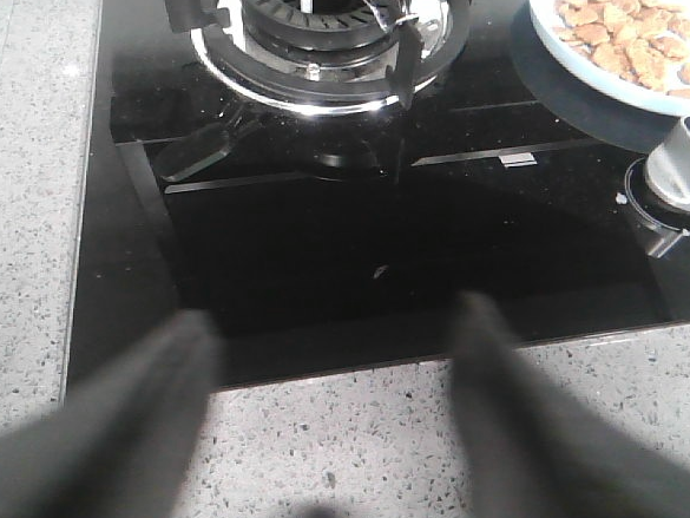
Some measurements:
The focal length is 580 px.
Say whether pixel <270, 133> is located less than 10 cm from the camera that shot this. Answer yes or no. no
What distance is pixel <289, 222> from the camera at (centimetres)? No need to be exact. Looks like 30 cm.
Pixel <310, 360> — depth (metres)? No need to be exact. Somewhere near 0.27 m.
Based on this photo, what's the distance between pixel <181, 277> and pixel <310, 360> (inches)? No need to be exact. Roughly 3 in.
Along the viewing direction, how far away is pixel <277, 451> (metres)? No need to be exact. 0.25 m or so.
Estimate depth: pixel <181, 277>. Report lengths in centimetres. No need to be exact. About 28 cm.
